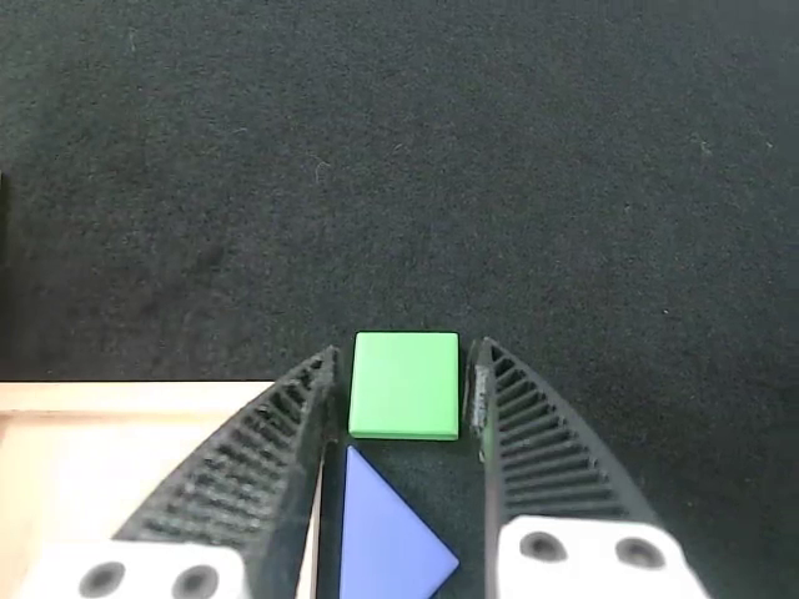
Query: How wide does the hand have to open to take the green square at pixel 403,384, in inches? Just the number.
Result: 1.4
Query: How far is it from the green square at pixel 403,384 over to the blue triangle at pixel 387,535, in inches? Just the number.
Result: 1.8
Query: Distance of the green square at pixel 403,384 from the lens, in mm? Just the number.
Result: 186
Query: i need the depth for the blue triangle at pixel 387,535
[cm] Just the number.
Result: 17.1
